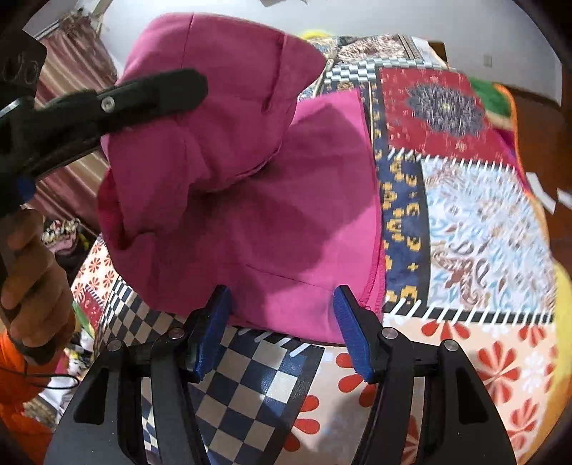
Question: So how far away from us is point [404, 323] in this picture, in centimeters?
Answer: 10.3 centimeters

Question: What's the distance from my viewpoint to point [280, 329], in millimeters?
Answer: 109 millimeters

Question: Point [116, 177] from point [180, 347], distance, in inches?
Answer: 2.9 inches

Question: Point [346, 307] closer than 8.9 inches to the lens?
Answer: yes

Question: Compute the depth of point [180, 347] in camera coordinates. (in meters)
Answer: 0.068 meters

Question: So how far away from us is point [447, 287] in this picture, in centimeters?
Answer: 10.5 centimeters

